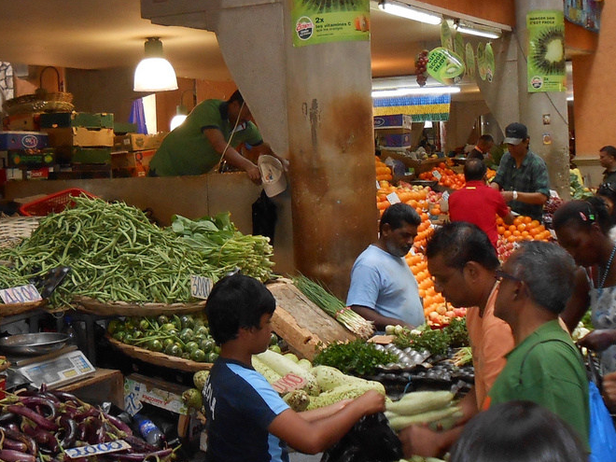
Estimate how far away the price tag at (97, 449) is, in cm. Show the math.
Edges: (64, 455), (129, 443)
Actual span ≈ 24.0 cm
Span in pixels = sqrt((129 - 64)^2 + (455 - 443)^2) = 66 px
Focal length ≈ 870 px
Distance from the camera = focal length * actual span / span in pixels = 870 * 24.0 / 66 = 316.4 cm
